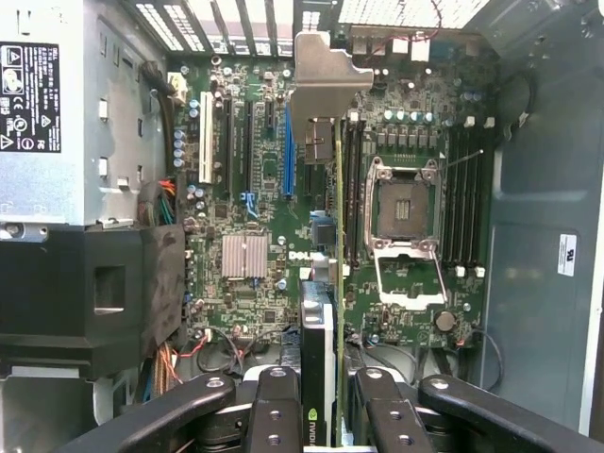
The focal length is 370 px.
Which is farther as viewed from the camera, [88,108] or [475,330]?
[475,330]

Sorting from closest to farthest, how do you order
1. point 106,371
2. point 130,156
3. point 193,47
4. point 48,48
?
point 48,48
point 106,371
point 130,156
point 193,47

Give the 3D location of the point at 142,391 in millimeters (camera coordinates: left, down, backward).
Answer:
(137, 139, -319)

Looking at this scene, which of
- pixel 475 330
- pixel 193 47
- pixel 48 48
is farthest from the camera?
pixel 475 330

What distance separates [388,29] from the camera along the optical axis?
0.333 meters

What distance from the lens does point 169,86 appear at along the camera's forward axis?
32.0 cm

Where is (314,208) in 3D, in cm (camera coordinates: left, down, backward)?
(-1.4, -2.3, -37.4)

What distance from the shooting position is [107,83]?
25.2 centimetres

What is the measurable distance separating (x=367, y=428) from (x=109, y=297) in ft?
0.705

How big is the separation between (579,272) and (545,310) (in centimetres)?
4.8

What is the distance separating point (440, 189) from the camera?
14.82 inches

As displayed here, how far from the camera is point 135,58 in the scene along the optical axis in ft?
0.960

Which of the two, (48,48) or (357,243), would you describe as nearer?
(48,48)

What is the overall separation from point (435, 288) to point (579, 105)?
202 mm

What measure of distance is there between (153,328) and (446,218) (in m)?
0.292

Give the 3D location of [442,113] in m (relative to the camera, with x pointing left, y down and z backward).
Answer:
(-0.142, -0.118, -0.371)

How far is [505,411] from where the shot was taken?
0.086 meters

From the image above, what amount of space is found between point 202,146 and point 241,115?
50 millimetres

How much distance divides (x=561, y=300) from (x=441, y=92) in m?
0.220

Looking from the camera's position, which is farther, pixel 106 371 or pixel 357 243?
pixel 357 243

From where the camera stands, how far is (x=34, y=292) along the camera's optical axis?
0.228 metres

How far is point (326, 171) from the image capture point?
0.371 meters

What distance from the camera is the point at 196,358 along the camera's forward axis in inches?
14.79
